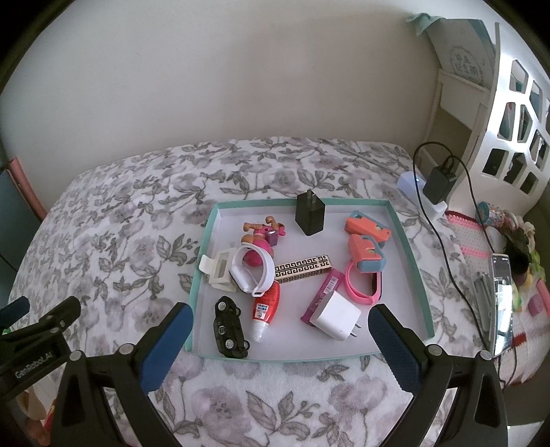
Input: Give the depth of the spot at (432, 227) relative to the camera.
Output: 30.5 cm
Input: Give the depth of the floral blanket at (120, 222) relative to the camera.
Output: 36.2 cm
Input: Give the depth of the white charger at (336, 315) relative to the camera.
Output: 20.7 cm
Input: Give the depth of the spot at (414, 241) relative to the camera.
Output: 30.1 cm
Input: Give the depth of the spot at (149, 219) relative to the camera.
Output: 36.1 cm
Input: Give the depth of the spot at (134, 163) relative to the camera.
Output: 51.9 cm
